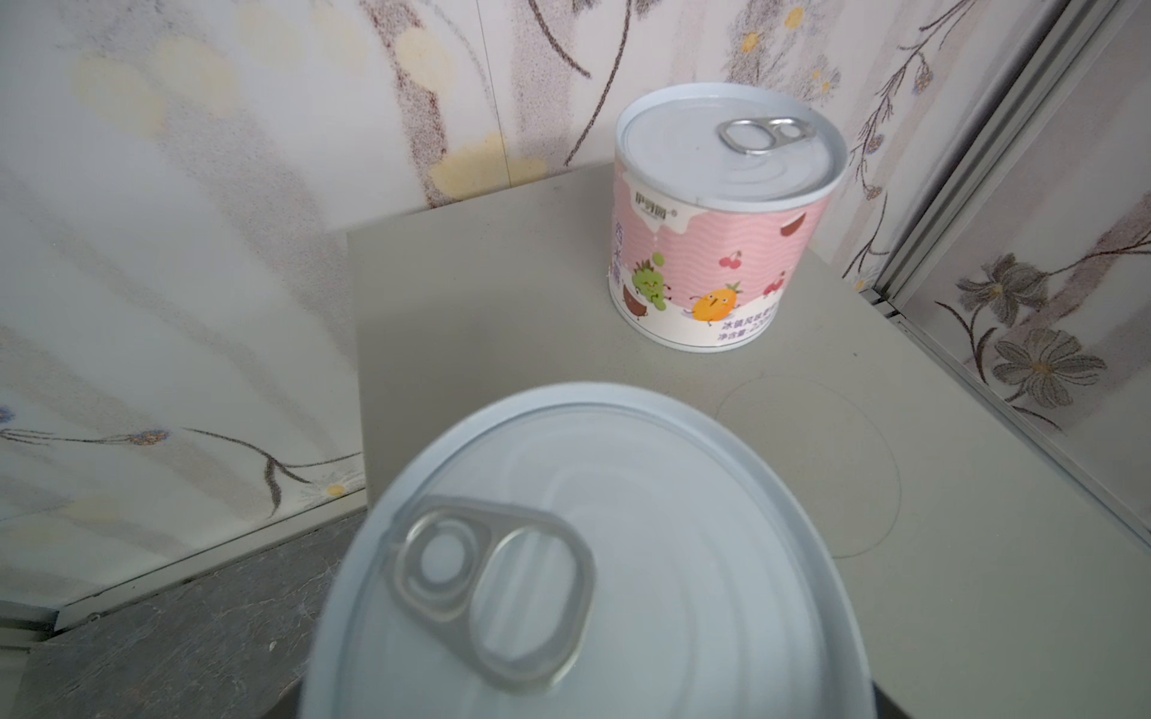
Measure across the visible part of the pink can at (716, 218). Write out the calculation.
Real span ≈ 6.5 cm
Opposite edges: (613, 213), (818, 223)
Apparent span = √((818 - 613)² + (223 - 213)²) = 205 px
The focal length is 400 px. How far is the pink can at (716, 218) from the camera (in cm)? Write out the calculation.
Distance = focal length · real span / apparent span = 400 · 6.5 / 205 = 12.7 cm
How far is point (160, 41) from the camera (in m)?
0.20
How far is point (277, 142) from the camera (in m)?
0.25
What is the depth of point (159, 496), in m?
0.40
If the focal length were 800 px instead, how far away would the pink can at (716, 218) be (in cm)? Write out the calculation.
Distance = focal length · real span / apparent span = 800 · 6.5 / 205 = 25.4 cm
